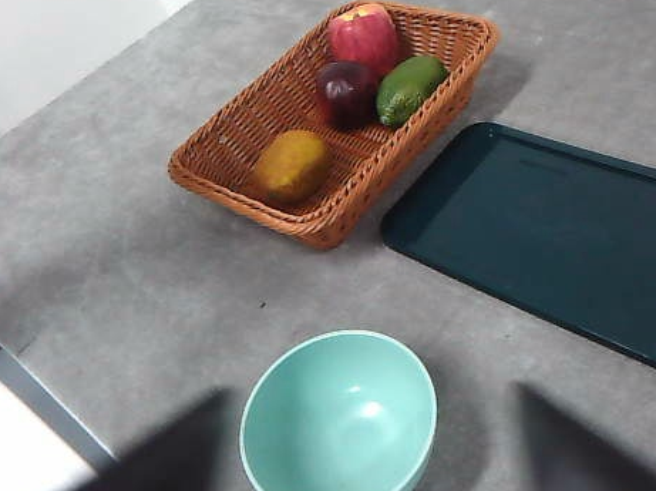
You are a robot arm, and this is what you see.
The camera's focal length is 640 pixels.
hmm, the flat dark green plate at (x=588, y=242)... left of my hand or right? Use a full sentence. To center on the flat dark green plate at (x=588, y=242), the arm must translate right.
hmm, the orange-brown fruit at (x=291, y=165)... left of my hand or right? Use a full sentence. To center on the orange-brown fruit at (x=291, y=165), the arm must translate left.
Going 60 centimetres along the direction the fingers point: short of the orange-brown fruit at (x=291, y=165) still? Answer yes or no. No.
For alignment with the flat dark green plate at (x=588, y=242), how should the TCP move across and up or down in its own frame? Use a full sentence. Aligning the claw with the flat dark green plate at (x=588, y=242) in the gripper's own frame takes 163 millimetres to the right and 97 millimetres down.
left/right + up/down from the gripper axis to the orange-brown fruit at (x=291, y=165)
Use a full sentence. The alignment correction needed for the orange-brown fruit at (x=291, y=165) in gripper coordinates is 67 millimetres to the left and 55 millimetres down.
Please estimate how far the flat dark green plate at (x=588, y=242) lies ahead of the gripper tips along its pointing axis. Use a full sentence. To be level with the flat dark green plate at (x=588, y=242), the gripper must still advance 347 millimetres.
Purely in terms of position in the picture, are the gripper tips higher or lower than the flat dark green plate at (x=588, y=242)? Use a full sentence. In the picture, the gripper tips appear lower than the flat dark green plate at (x=588, y=242).
